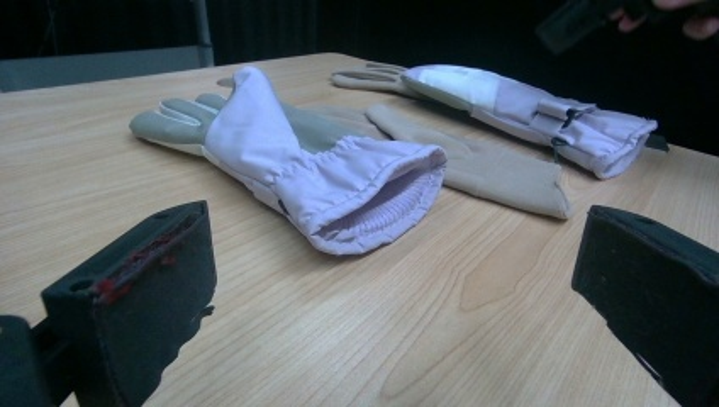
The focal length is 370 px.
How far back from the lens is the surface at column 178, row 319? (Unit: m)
0.072m.

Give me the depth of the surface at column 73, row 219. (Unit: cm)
20.7cm.

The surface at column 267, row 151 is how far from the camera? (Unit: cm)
22.2cm.

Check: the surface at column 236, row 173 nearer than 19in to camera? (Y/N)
Y.

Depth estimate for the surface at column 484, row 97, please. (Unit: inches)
14.1in.

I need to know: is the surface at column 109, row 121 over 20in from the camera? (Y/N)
N.

